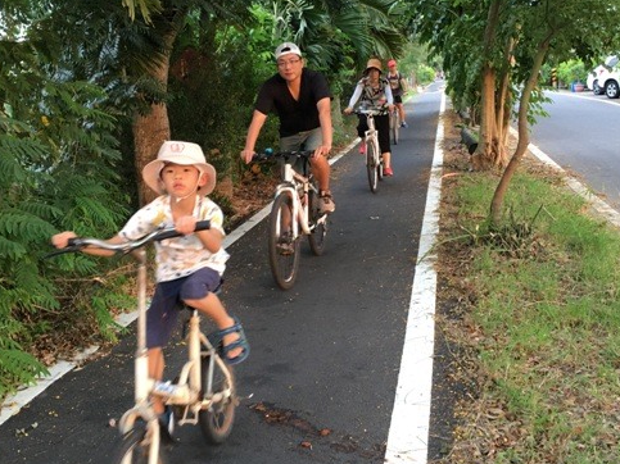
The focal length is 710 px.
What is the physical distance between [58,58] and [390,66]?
10.2 metres

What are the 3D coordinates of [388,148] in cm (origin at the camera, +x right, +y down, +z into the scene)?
(121, -130, 1095)

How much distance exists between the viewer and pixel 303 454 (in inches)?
139

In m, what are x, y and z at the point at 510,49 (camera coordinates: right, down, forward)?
(2.16, -1.97, 7.61)

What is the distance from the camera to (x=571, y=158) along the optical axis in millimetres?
14242

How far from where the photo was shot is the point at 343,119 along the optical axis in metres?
21.0

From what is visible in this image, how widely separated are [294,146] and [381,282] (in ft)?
4.92

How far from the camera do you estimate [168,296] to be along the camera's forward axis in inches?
131

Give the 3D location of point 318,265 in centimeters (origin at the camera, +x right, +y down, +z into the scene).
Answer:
(9, 32, 676)

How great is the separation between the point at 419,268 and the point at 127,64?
127 inches

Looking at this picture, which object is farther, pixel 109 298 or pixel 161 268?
pixel 109 298

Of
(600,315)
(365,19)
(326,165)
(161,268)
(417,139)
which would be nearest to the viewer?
(161,268)

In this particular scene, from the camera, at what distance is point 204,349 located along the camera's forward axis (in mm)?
3365

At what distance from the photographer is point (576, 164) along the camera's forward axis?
1338 centimetres

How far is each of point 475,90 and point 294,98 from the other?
6851 mm

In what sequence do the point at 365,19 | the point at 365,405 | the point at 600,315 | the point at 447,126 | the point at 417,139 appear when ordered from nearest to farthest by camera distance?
the point at 365,405, the point at 600,315, the point at 365,19, the point at 417,139, the point at 447,126

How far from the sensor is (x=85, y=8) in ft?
16.7

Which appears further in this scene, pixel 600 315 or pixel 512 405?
pixel 600 315

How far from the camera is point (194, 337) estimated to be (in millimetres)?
3188

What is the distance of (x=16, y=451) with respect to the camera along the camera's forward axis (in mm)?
3638

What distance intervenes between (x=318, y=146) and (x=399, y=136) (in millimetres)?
13757

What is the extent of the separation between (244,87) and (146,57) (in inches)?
166
